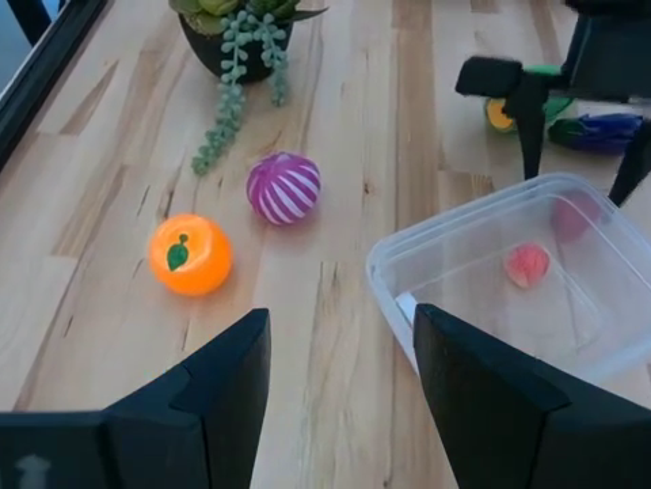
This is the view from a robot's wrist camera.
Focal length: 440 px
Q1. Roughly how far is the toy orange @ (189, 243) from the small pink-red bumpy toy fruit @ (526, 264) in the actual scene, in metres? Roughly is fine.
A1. Somewhere around 0.23 metres.

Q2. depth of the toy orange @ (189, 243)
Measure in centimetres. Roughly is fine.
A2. About 28 centimetres from the camera.

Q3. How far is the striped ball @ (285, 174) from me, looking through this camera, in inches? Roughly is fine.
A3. Its depth is about 12 inches.

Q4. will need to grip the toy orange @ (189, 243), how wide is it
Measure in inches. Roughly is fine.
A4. Best guess: 2 inches.

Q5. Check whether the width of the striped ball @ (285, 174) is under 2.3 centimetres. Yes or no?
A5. No

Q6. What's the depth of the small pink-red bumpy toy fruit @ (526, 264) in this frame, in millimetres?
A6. I'd say 302 millimetres.

